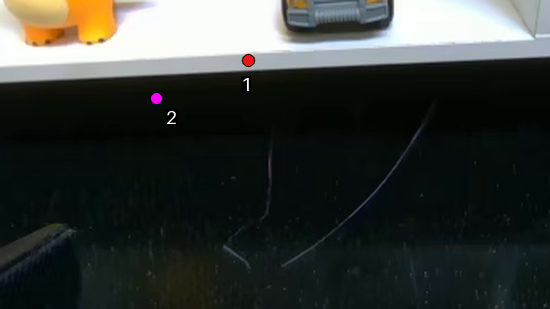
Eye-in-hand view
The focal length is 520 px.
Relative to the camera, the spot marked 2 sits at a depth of 44.7 cm.
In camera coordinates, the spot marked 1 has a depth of 30.3 cm.
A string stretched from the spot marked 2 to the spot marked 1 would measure 16.7 cm.
